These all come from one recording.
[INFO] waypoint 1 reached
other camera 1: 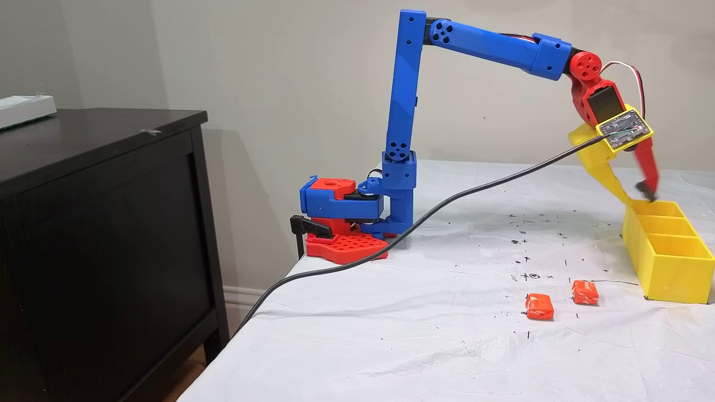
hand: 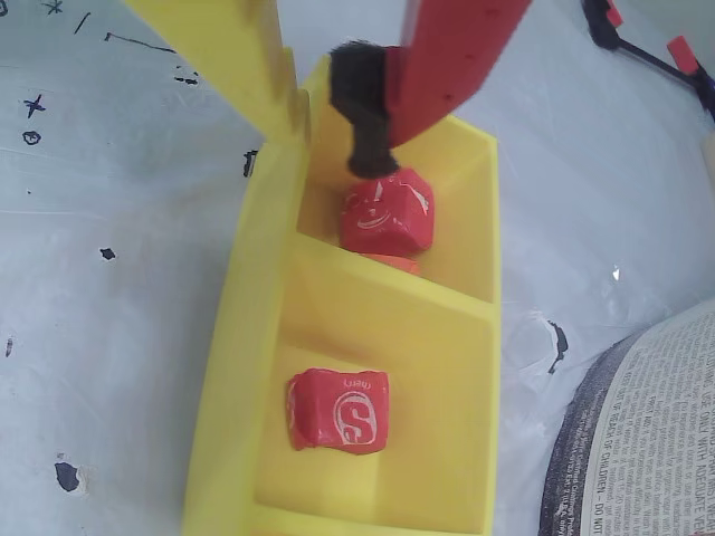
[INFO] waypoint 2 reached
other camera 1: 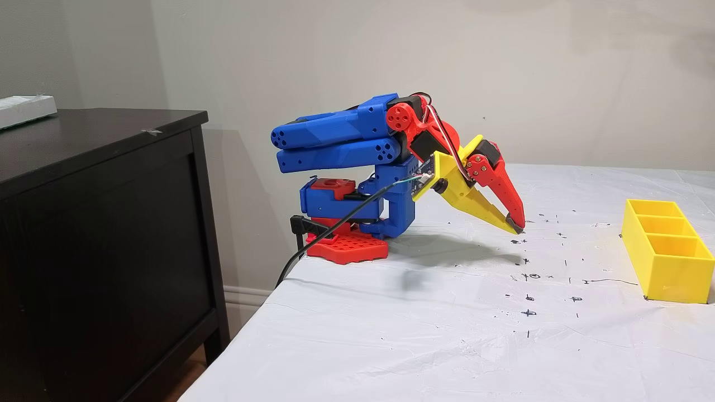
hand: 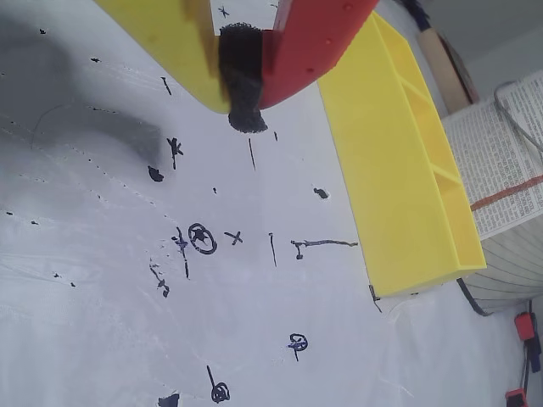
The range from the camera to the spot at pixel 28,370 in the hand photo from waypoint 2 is 3.9 in.
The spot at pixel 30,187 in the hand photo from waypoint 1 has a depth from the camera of 4.6 in.
